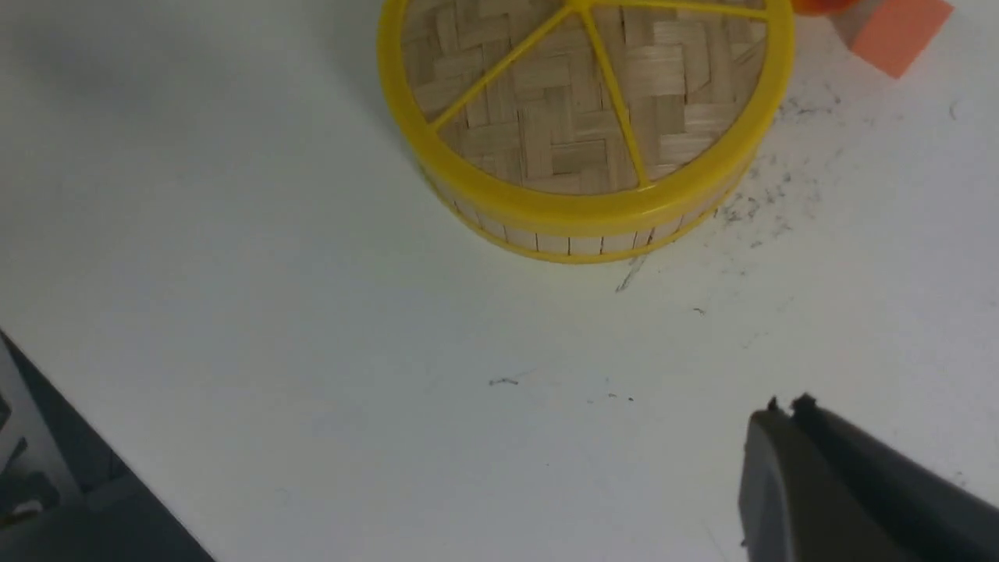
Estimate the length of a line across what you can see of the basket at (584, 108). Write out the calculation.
Physical size: about 19.0 cm
Edge pixels: (402, 131), (766, 131)
Apparent size = 766 - 402 = 364 px
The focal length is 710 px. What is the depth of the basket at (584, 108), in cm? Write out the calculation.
Depth = focal length * physical size / apparent size = 710 * 19.0 / 364 = 37.1 cm
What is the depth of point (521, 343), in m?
0.426
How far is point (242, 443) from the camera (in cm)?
43.2
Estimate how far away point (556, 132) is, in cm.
36.9
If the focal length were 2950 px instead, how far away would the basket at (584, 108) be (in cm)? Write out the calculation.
Depth = focal length * physical size / apparent size = 2950 * 19.0 / 364 = 154.0 cm
